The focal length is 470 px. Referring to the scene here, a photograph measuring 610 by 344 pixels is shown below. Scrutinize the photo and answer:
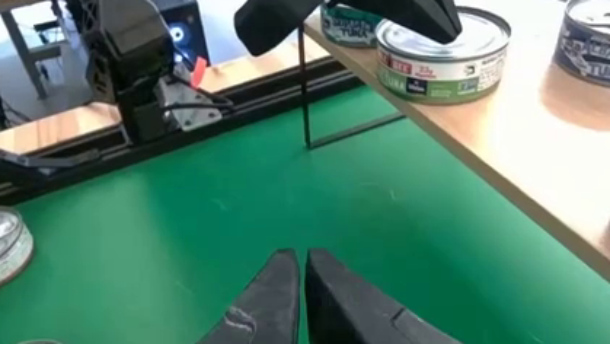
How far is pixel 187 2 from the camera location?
6.693ft

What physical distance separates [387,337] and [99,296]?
0.384 metres

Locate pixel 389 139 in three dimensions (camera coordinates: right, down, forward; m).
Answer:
(0.093, -0.036, 0.541)

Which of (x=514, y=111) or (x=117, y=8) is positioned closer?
(x=514, y=111)

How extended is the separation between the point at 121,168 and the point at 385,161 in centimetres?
29.7

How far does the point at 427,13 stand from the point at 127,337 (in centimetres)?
31.4

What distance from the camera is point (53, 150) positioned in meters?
0.539

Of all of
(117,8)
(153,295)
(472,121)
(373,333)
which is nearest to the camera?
(373,333)

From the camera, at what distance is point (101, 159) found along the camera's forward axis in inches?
20.48

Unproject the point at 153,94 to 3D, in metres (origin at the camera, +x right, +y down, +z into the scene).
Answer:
(-0.170, -0.087, 0.519)

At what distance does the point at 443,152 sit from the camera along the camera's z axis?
516 millimetres

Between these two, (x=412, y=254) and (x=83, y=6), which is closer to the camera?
(x=412, y=254)

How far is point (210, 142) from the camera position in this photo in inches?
22.07

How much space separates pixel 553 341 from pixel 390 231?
14.9 centimetres

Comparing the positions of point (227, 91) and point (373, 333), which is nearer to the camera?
point (373, 333)

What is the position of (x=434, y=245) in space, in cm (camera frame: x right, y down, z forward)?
(11.0, 6.3, 41.4)

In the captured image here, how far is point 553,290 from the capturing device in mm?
371

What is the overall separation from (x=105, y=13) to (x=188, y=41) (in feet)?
5.725

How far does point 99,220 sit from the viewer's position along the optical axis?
0.466 metres

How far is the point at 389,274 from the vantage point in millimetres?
392

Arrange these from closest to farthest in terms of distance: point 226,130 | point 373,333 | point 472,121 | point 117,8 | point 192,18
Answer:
1. point 373,333
2. point 472,121
3. point 117,8
4. point 226,130
5. point 192,18

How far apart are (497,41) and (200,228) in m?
0.293

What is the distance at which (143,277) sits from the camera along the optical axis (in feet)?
1.324
